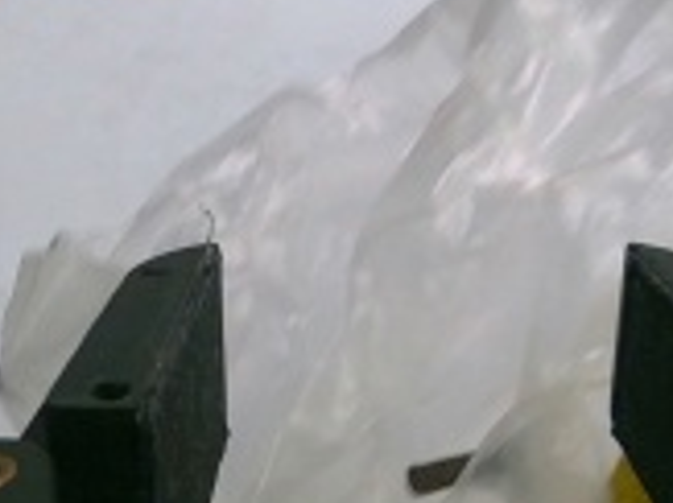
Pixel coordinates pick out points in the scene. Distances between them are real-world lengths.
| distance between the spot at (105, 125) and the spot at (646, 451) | 27 cm |
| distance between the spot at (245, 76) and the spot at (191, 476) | 29 cm |
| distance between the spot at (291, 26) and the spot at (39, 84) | 11 cm |
